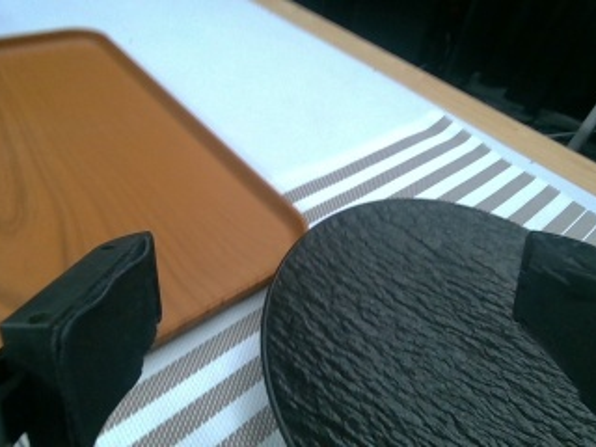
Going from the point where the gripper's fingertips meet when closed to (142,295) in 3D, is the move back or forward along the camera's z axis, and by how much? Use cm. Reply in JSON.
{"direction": "back", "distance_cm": 3.0}

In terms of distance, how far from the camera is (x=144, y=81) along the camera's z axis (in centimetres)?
37.4

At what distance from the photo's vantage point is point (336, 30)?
22.95 inches

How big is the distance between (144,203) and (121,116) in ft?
0.366

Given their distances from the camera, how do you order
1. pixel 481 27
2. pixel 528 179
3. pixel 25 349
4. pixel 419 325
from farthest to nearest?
pixel 481 27 → pixel 528 179 → pixel 419 325 → pixel 25 349

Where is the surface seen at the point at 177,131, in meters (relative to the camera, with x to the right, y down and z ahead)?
(-0.098, -0.076, 0.332)

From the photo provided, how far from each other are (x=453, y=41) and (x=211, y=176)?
1577 mm

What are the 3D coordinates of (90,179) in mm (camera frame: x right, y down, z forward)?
(-145, -31, 282)

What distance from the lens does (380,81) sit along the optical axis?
44.8 cm

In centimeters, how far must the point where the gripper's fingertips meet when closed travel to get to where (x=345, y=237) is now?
13.4

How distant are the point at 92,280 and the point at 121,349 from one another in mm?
14

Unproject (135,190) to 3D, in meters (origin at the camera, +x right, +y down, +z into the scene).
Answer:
(-0.112, -0.022, 0.279)

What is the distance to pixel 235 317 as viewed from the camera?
22.1 centimetres

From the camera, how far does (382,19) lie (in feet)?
4.605

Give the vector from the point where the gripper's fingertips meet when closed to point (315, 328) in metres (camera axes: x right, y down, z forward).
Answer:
(0.000, 0.046, 0.091)

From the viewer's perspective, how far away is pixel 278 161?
325 millimetres

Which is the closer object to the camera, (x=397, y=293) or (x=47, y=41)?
(x=397, y=293)

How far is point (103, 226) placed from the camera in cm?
25.4

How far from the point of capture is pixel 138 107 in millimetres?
352

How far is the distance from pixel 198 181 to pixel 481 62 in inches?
72.05

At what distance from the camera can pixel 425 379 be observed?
198 millimetres

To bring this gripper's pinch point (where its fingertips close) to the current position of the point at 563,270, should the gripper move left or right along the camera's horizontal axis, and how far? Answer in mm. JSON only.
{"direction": "right", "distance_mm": 42}

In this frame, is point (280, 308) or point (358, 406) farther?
point (280, 308)

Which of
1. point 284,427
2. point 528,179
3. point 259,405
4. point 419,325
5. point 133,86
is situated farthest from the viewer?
point 133,86

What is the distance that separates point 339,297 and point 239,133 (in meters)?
0.186

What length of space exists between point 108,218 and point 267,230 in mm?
101
